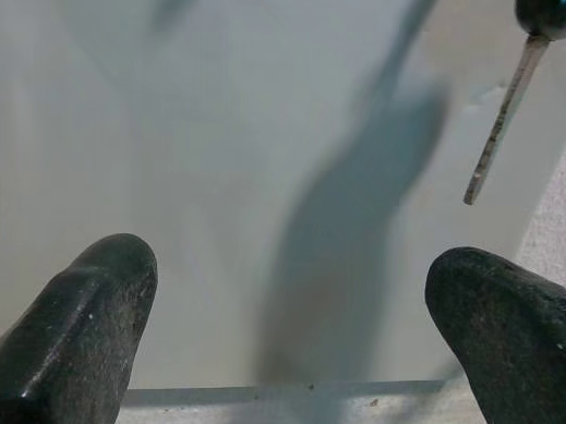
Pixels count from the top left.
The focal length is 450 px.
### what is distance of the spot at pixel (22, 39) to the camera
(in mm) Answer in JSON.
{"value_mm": 111}

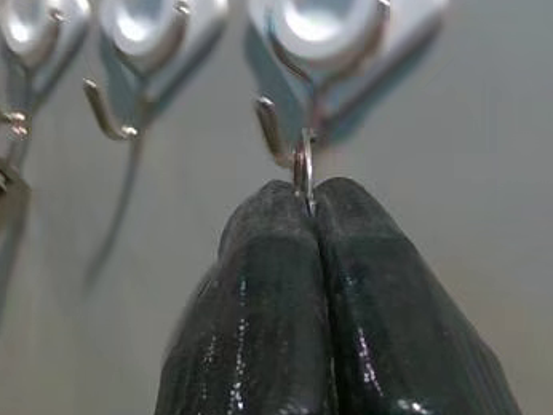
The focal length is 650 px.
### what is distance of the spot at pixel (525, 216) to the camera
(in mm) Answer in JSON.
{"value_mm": 124}

